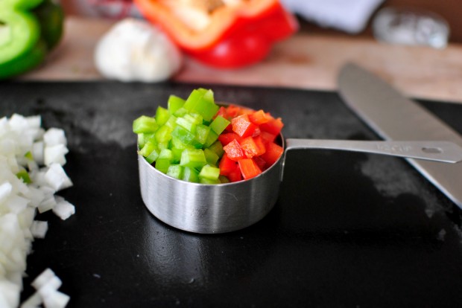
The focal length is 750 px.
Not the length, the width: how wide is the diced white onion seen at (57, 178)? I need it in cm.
approximately 0.9cm
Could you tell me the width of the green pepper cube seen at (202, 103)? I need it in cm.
approximately 1.1cm
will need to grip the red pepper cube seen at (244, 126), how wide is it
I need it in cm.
approximately 1.0cm
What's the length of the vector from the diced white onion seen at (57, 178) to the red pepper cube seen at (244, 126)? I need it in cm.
approximately 8.6cm
